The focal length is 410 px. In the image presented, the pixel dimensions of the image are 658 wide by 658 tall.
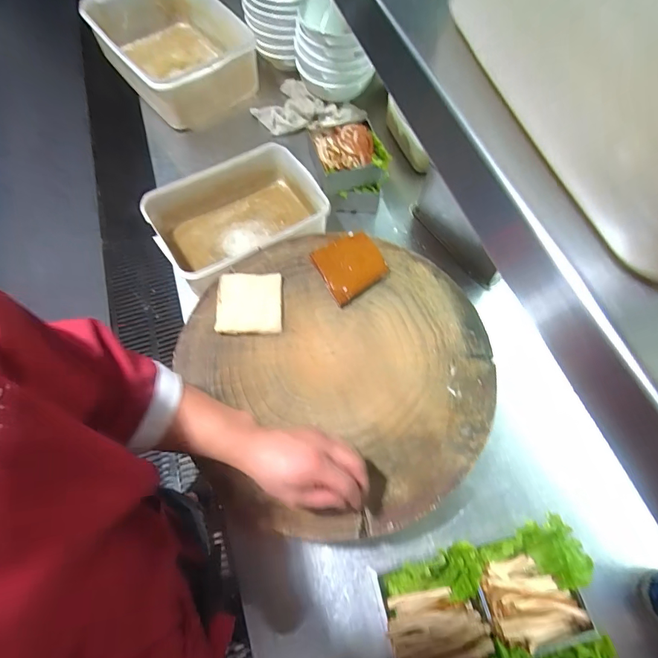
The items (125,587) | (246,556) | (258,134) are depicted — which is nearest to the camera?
(125,587)

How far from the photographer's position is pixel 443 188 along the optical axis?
83.5cm

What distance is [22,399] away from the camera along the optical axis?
25.8 centimetres

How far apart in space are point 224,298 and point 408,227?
422 millimetres

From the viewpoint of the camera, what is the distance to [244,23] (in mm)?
937

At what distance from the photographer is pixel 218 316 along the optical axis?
62.3 centimetres

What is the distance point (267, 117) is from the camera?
0.95 metres

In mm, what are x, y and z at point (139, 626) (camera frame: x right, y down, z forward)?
(-129, 203, 284)

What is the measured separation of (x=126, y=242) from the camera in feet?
5.41

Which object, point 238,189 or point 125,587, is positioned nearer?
point 125,587

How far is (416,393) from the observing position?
0.59 metres

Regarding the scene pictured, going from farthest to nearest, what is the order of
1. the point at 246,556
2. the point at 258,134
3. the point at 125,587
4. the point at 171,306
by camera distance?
the point at 171,306, the point at 258,134, the point at 246,556, the point at 125,587

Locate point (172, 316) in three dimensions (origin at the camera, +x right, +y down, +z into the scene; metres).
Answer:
(-0.615, -0.049, 1.633)

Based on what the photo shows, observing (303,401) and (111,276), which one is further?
(111,276)

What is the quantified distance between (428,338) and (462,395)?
9.9 centimetres

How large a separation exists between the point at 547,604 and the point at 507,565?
2.33 inches

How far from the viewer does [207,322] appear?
24.65 inches

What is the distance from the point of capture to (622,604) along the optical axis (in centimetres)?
59.1

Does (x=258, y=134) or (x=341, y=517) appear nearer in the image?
(x=341, y=517)

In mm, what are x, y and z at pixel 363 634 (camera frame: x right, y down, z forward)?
(44, 397, 539)

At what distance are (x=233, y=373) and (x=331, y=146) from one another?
47.2cm

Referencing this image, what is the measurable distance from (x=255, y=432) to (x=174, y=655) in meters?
0.20

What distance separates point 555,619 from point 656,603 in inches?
5.97
